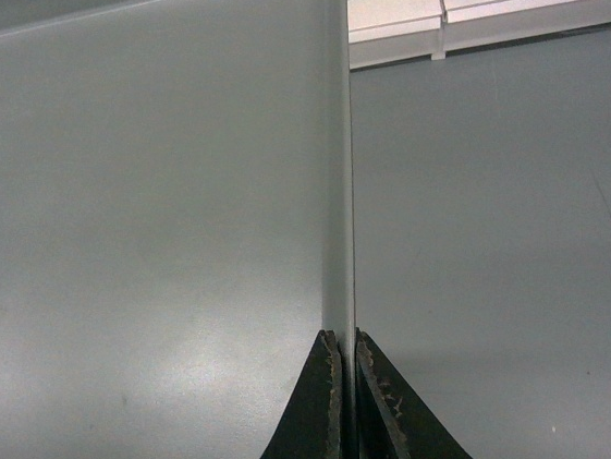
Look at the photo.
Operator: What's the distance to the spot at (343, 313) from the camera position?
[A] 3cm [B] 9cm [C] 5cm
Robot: B
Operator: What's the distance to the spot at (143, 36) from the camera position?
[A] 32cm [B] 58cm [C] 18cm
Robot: C
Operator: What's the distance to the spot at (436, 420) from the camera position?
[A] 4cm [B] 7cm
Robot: B
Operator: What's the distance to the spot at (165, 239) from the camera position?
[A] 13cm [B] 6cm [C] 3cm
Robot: A
